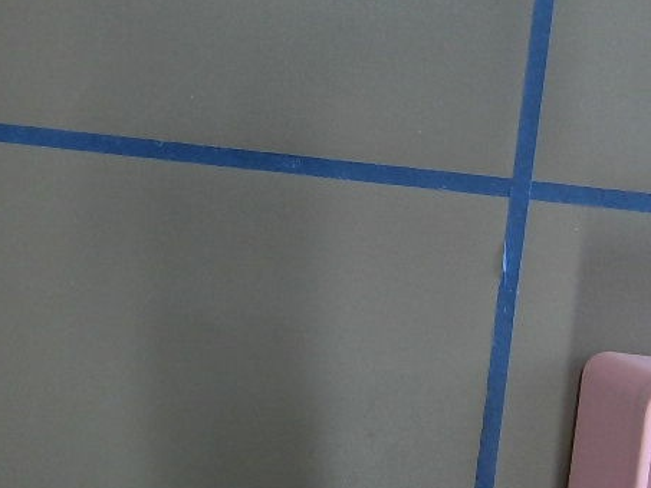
<question>Check whether the distance from the camera to the spot at pixel <3, 127> is below 260 millimetres.</question>
<answer>No</answer>
<question>how far between the spot at pixel <3, 127> and the spot at pixel <174, 263></question>
<answer>Estimated: 117 millimetres.</answer>
<question>How far is the spot at pixel <585, 38> from where the picture was taken?</question>
<answer>341 millimetres from the camera.</answer>
<question>What's the distance to the spot at pixel <272, 190> from the camera position?</question>
<answer>Depth: 355 millimetres.</answer>
